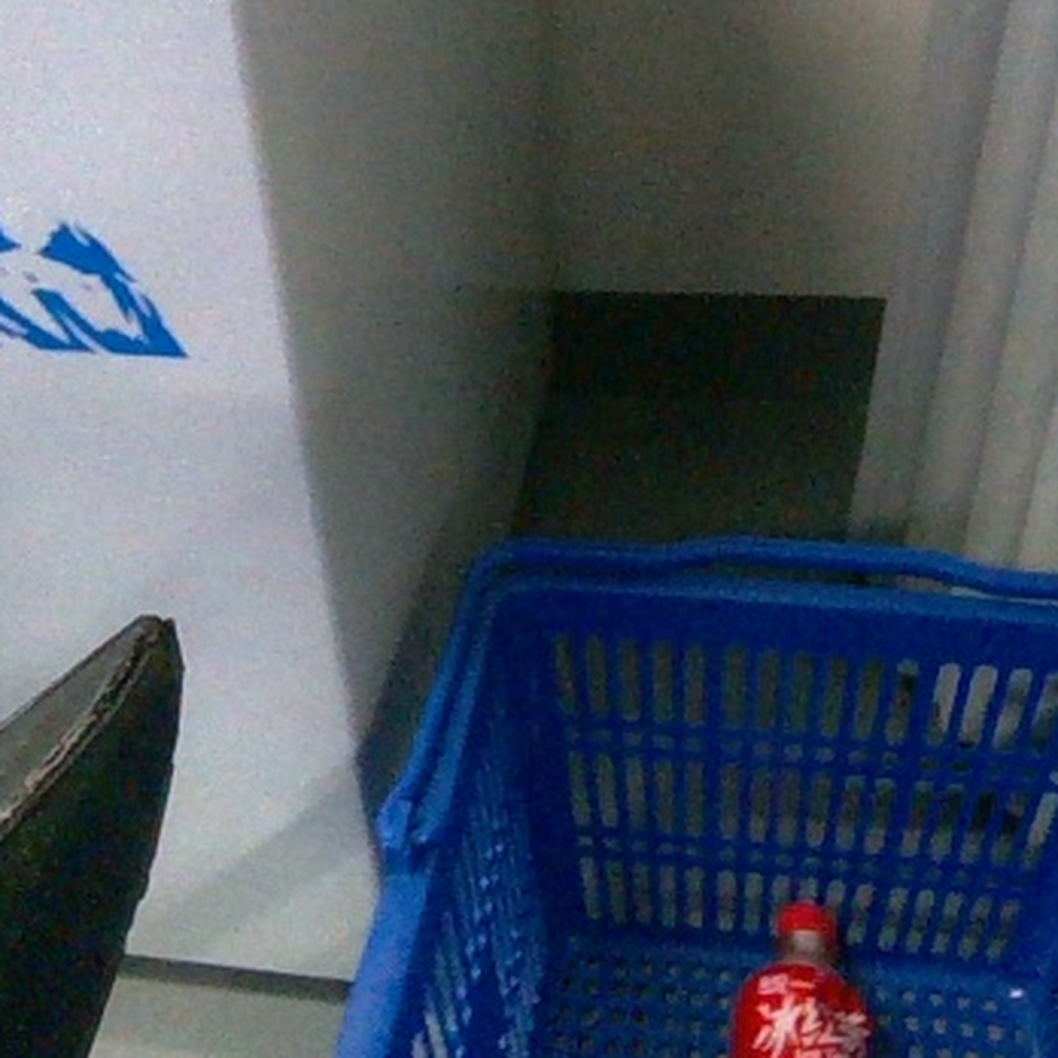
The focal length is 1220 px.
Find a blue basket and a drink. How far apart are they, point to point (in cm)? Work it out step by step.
Blue basket: pixel (597, 715), depth ≈ 58.1 cm
Drink: pixel (807, 1035), depth ≈ 56.7 cm
Offset across the image ≈ 17.8 cm
Depth offset = 58.1 - 56.7 = 1.4 cm
Straight-line distance = √(offset across the image² + depth offset²) = √(17.8² + 1.4²) = 17.9 cm
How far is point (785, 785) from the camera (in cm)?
62.1
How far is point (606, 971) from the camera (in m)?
0.64
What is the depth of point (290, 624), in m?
0.48
